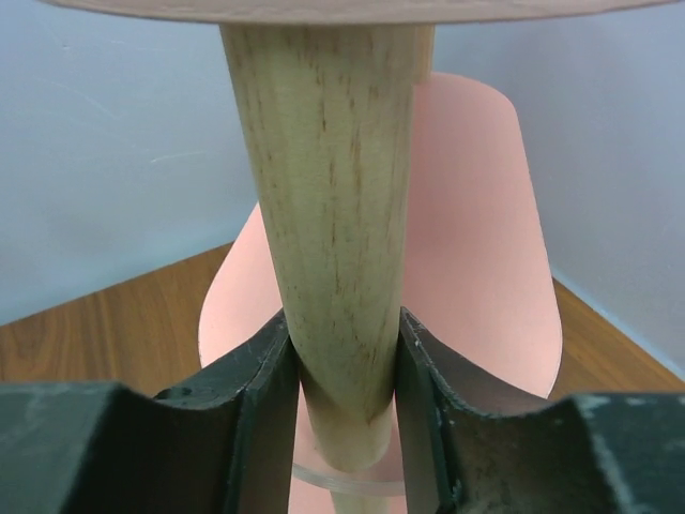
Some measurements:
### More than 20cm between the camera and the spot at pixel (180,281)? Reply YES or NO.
YES

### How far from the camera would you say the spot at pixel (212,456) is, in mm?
55mm

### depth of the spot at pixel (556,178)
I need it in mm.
439mm

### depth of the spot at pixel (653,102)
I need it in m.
0.333m

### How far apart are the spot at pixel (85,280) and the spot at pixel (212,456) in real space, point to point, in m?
0.556m

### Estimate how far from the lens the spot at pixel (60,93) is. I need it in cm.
39.2cm

